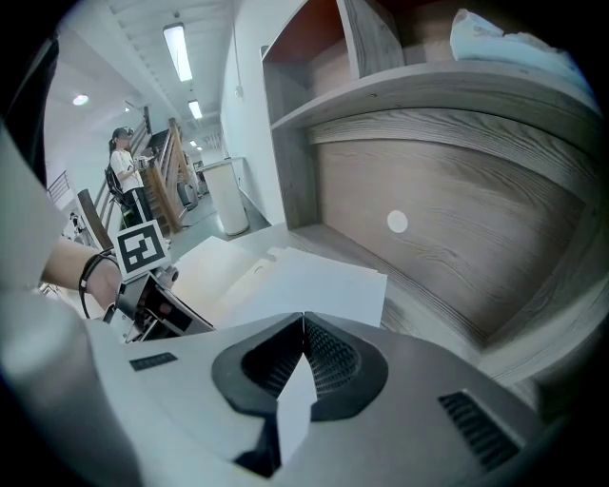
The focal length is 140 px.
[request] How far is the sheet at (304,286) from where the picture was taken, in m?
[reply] Estimated at 0.251 meters.
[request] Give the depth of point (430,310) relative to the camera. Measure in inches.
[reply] About 8.4 inches.
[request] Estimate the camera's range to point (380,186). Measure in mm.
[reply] Roughly 284 millimeters.
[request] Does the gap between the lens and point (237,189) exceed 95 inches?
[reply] nope
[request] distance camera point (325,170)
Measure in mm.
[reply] Its depth is about 413 millimeters.
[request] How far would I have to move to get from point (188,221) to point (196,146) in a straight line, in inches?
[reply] I'd say 94.4 inches.
